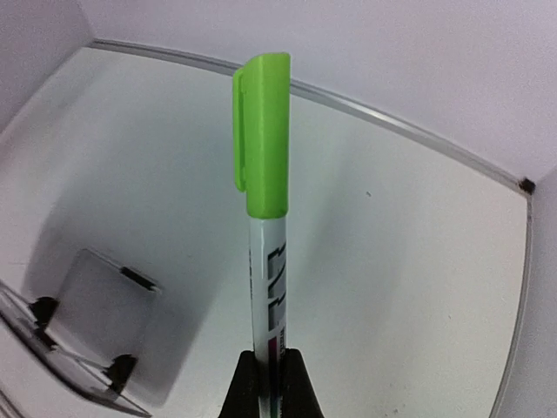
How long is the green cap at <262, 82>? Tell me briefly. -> 0.041 m end to end.
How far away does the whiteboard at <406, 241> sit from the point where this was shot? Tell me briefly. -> Depth: 0.388 m.
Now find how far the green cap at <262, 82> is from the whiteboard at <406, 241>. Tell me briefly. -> Around 0.381 m, point to point.
